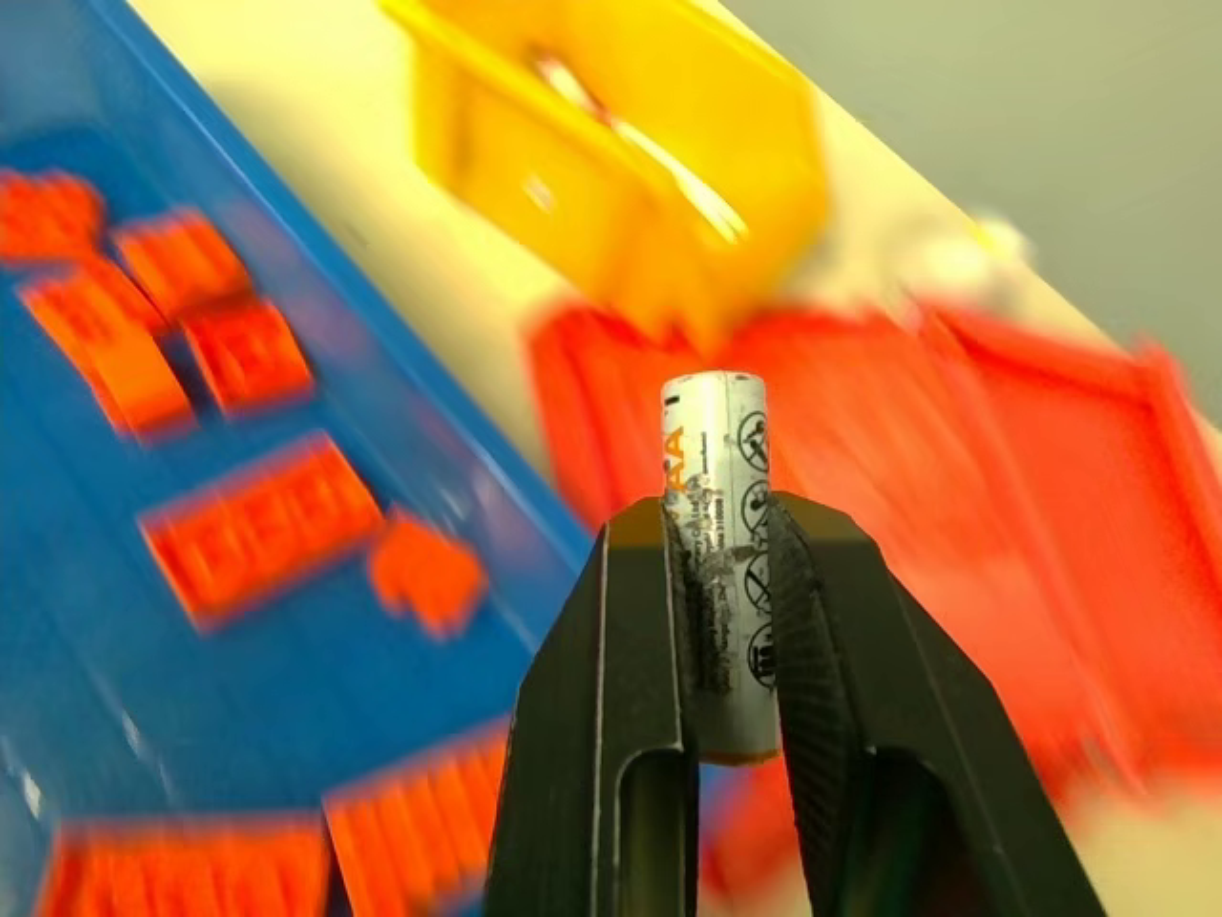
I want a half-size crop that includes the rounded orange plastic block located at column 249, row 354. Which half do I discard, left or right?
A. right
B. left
A
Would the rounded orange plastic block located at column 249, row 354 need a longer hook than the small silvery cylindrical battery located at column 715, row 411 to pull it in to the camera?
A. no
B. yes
B
